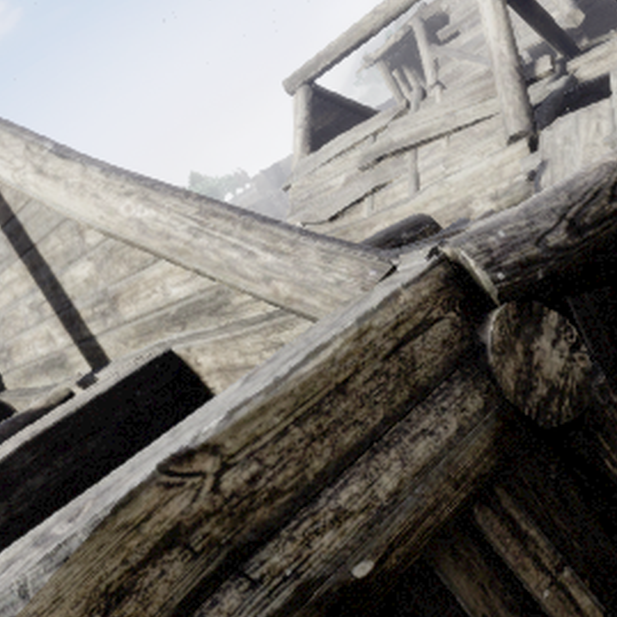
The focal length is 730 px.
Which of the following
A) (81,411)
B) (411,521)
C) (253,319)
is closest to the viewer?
(411,521)

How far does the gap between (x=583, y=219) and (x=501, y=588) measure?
5.76ft

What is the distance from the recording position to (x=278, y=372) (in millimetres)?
2658

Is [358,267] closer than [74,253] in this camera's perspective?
Yes

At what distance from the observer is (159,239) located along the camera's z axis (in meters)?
4.25

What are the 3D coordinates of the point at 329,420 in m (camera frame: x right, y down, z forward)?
(0.08, 0.38, 2.70)

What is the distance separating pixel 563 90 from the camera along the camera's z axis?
12549 millimetres

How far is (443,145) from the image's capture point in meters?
11.3

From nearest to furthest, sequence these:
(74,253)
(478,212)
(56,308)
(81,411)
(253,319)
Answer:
(253,319) → (81,411) → (74,253) → (56,308) → (478,212)

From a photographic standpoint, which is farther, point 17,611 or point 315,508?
point 315,508

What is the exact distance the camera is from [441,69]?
23480mm

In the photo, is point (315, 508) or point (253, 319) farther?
point (253, 319)

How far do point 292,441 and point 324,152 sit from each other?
447 inches

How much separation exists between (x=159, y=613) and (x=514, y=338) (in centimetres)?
171

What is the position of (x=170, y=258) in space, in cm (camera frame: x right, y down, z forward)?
(-79, -32, 425)

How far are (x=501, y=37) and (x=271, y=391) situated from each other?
405 inches

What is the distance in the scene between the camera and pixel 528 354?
313 centimetres

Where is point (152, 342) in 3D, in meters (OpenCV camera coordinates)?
(-1.11, 0.21, 5.39)

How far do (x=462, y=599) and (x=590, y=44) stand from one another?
17.2 m

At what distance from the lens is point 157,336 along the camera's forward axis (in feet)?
17.3

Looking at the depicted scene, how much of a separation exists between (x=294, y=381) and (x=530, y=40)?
21493 millimetres

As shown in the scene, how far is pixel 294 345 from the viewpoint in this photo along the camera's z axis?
9.91 feet

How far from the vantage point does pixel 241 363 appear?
14.2 feet
